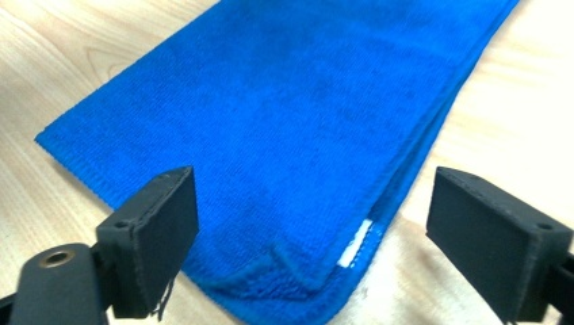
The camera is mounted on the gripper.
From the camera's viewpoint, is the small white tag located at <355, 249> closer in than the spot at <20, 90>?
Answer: yes
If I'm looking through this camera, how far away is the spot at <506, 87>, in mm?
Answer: Maybe 146 millimetres.
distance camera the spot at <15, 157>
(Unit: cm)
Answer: Somewhere near 15.2 centimetres.
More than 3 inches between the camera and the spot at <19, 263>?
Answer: yes
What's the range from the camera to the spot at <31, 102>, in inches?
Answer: The depth is 6.8 inches.
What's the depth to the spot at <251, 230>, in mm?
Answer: 97 millimetres or so.
